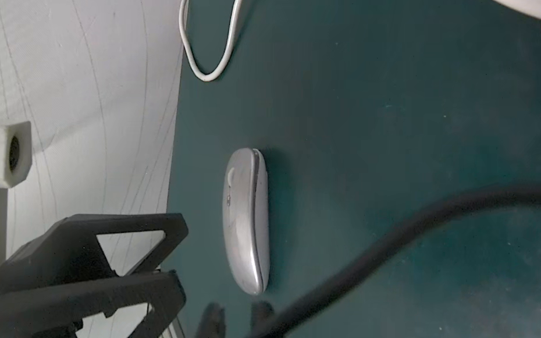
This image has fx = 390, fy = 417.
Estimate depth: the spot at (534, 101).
16.1 centimetres
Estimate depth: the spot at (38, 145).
55.1 centimetres
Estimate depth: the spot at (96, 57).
55.3 centimetres
